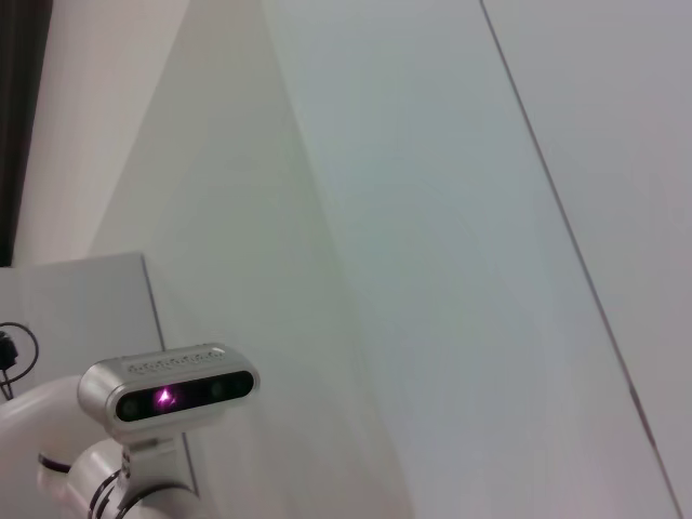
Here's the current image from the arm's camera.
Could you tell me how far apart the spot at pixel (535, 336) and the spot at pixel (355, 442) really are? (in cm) 63 cm
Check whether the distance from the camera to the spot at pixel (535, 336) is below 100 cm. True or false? true
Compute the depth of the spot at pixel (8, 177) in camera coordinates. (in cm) 429 cm
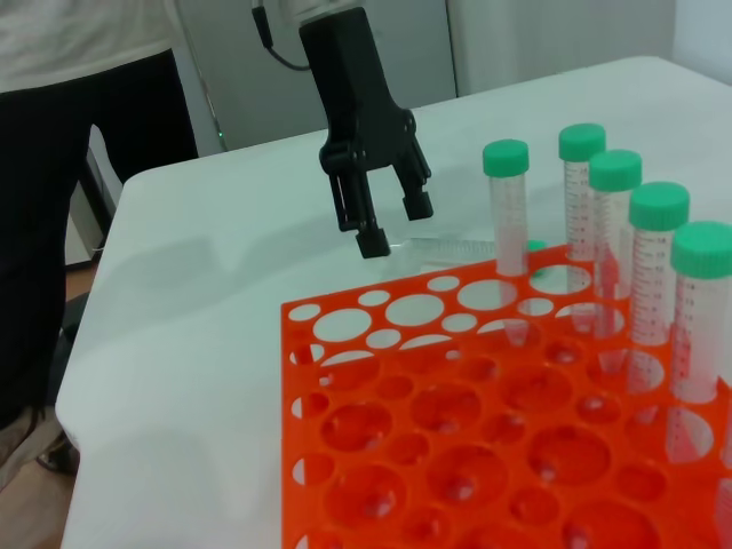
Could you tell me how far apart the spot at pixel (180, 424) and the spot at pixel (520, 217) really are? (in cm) 22 cm
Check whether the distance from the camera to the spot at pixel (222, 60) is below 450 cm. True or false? true
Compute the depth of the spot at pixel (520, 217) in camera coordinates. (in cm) 34 cm
